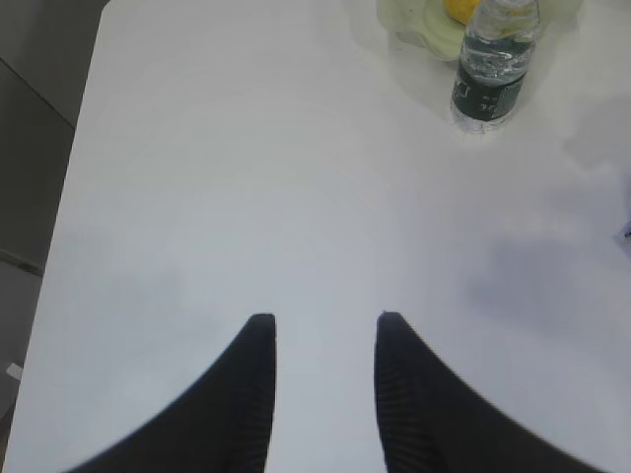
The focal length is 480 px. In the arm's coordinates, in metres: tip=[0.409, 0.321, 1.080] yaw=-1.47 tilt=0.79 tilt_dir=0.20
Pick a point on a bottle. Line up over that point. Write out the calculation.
Bottle: at (503, 30)
Going straight down, the gripper lands at: (357, 409)
Offset right in the picture ≈ 0.123 m
Offset up in the picture ≈ 0.275 m
Picture right, in the arm's axes = (cos(yaw), sin(yaw)) = (cos(-1.47), sin(-1.47)) = (0.101, -0.995)
Picture up, in the arm's axes = (-sin(yaw), cos(yaw)) = (0.995, 0.101)
Move = offset right × picture right + offset up × picture up = 0.123 × (0.101, -0.995) + 0.275 × (0.995, 0.101) = (0.286, -0.095) m
Goal = tip + move = (0.409, 0.321) + (0.286, -0.095) = (0.695, 0.226) m
Length of the move = √(0.286² + (-0.095)²) = 0.301 m
Lined up before the move (within 0.02 m)? 0.301 ≥ 0.02, so no
